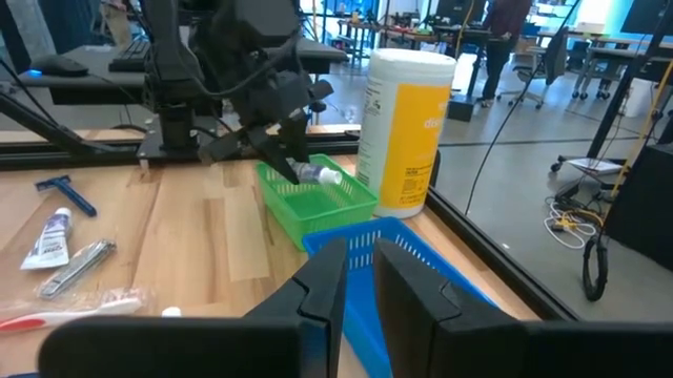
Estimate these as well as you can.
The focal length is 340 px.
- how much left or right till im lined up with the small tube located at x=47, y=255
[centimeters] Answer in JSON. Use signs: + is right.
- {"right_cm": -30.1}
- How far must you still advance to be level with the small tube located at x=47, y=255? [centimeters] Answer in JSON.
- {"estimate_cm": 20.1}
